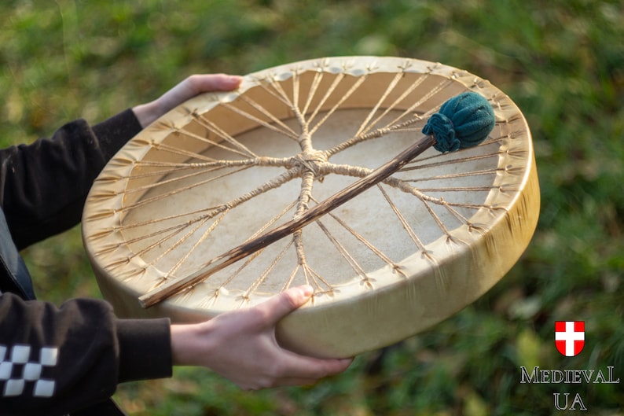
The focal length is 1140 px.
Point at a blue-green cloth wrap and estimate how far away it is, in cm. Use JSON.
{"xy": [460, 123], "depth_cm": 118.3}
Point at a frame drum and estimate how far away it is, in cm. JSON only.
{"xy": [299, 170], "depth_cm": 127.9}
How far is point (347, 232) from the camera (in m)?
1.243
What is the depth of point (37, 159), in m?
1.377
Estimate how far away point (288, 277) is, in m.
1.185
